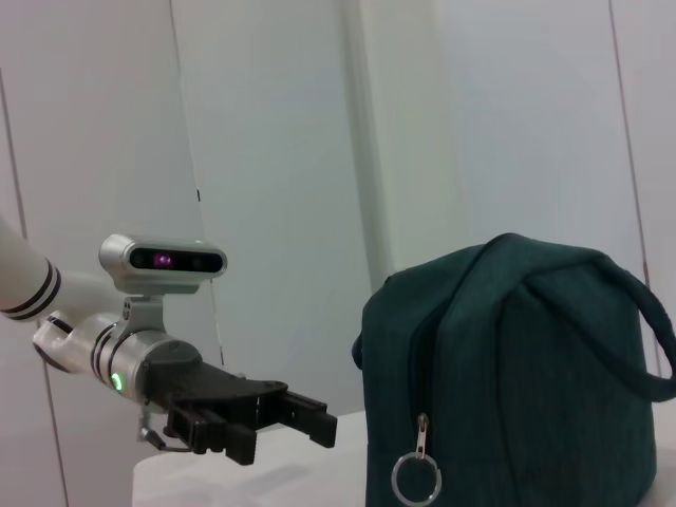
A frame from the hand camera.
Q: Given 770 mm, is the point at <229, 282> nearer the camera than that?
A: no
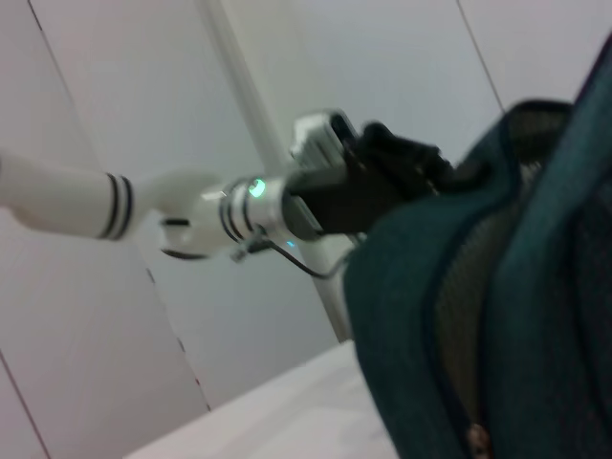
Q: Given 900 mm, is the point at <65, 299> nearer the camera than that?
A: no
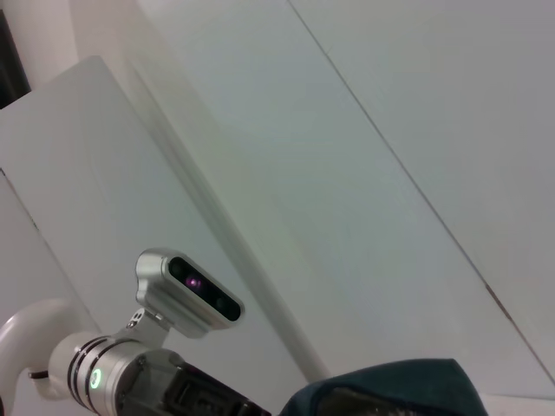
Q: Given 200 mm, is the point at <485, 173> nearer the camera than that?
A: no
